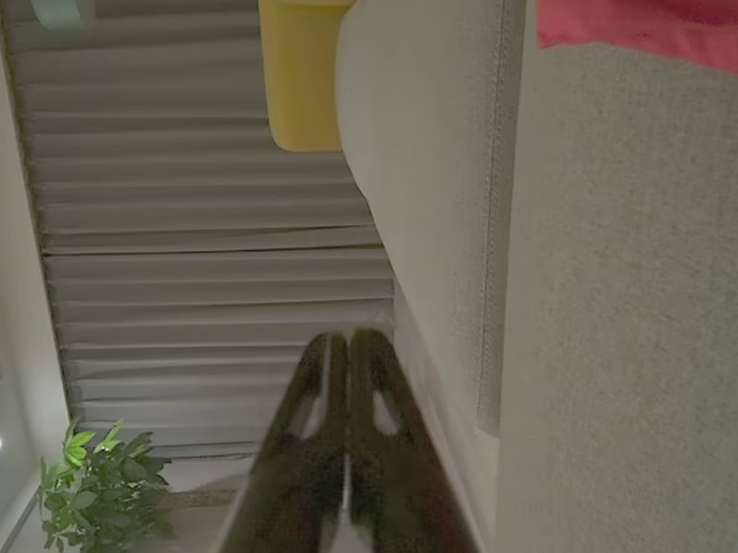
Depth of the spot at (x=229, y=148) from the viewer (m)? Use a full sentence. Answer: From the lens, the spot at (x=229, y=148) is about 3.511 metres away.
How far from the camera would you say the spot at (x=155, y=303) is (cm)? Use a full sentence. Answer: From where the picture was taken, the spot at (x=155, y=303) is about 370.5 centimetres away.
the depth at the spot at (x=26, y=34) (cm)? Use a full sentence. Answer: The distance between the lens and the spot at (x=26, y=34) is 324.0 centimetres.
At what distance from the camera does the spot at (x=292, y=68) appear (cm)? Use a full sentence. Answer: The estimated depth of the spot at (x=292, y=68) from the camera is 270.8 centimetres.
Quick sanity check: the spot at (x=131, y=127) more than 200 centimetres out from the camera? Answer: Yes
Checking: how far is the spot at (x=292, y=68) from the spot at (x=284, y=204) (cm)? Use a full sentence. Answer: Between the spot at (x=292, y=68) and the spot at (x=284, y=204), the distance is 102.9 centimetres.
